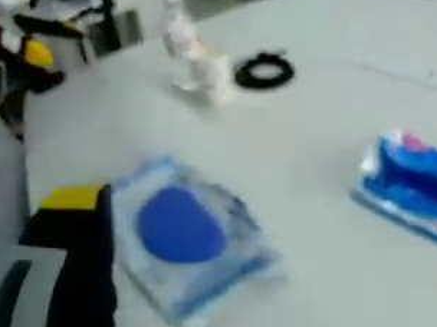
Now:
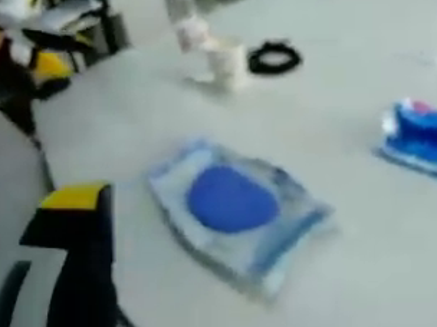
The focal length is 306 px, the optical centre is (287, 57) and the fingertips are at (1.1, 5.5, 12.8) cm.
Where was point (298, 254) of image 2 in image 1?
[231, 300]
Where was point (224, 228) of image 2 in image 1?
[165, 257]
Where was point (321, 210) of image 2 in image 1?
[266, 255]
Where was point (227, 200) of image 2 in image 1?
[175, 226]
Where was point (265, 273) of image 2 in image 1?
[187, 315]
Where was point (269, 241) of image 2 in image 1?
[203, 281]
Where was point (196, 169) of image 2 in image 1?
[153, 188]
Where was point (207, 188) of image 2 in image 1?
[159, 210]
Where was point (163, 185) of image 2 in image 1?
[119, 200]
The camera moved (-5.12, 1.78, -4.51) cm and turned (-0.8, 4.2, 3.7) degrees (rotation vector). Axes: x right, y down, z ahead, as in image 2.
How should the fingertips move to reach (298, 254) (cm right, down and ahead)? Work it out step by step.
In image 1: (231, 300)
Lens distortion: too large to triangulate
Estimated depth ~ 23.1 cm
Right of the camera ~ 1.0 cm
Down from the camera ~ 17.6 cm
Offset = (right, down, depth) - fingertips = (1.0, 17.6, 23.1) - (1.1, 5.5, 12.8) = (-0.1, 12.1, 10.3) cm
Between the fingers? no
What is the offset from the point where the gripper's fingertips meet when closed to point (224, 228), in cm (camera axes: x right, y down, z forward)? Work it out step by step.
In image 1: (165, 257)
Lens distortion: too large to triangulate
Estimated depth ~ 24.6 cm
Right of the camera ~ -5.7 cm
Down from the camera ~ 15.9 cm
Offset = (right, down, depth) - fingertips = (-5.7, 15.9, 24.6) - (1.1, 5.5, 12.8) = (-6.8, 10.4, 11.8) cm
Between the fingers? no
